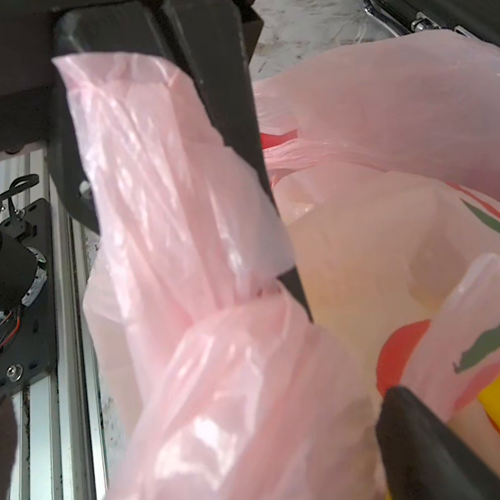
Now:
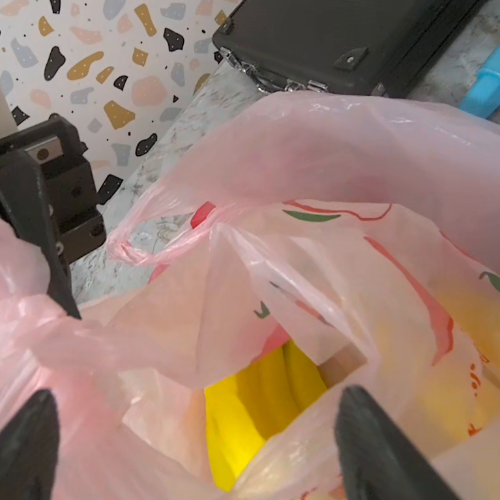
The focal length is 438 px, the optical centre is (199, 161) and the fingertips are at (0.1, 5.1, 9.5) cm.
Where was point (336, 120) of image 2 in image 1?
out of view
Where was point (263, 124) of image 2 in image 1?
[427, 67]
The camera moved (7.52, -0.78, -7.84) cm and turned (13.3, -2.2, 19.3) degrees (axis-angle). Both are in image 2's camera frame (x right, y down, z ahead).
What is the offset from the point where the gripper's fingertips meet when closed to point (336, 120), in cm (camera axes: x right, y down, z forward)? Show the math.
In image 1: out of view, so can't triangulate
Depth ~ 32.1 cm
Right of the camera ~ 10.0 cm
Down from the camera ~ -2.8 cm
Offset = (right, down, depth) - fingertips = (10.0, -2.8, 32.1) - (0.1, 5.1, 9.5) = (9.9, -7.9, 22.6) cm
If I closed now, would that point be between the fingertips? no
